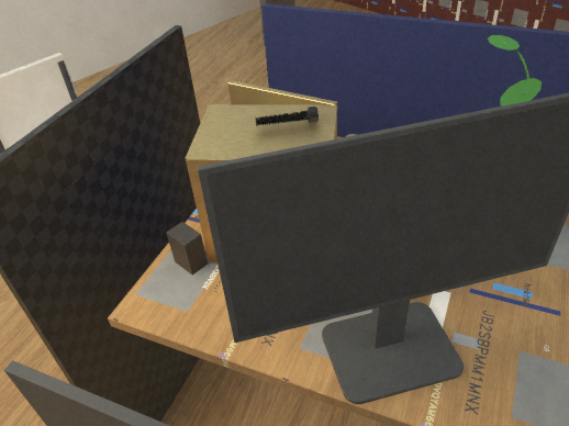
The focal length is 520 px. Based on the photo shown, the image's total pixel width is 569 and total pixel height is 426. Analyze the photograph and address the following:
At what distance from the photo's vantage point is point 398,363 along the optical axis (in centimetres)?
91.8

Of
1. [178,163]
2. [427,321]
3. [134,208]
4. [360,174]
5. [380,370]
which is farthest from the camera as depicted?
[178,163]

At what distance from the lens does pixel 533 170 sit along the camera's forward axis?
28.80 inches

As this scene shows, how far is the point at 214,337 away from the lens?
3.265 feet

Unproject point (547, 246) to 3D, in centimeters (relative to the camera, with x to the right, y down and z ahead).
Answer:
(43.0, 5.5, 85.7)

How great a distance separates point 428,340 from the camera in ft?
3.12

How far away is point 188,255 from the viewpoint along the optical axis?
108.1 centimetres

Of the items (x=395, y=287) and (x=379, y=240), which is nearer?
(x=379, y=240)

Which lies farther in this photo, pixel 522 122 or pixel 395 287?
pixel 395 287

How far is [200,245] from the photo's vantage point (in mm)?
1096

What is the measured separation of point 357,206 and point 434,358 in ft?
1.28

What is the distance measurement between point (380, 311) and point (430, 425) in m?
0.20

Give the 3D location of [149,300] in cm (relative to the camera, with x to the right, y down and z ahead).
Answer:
(-27.9, 18.1, 107.5)

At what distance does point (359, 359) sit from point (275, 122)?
471mm

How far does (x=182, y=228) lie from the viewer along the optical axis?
109.7 centimetres

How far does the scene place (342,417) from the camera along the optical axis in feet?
6.06

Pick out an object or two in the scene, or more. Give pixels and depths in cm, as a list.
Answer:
- bolt [290,118]: 101.5 cm
- monitor [397,230]: 73.9 cm
- box [187,247]: 106.8 cm

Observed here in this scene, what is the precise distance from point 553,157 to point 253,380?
1.53 metres
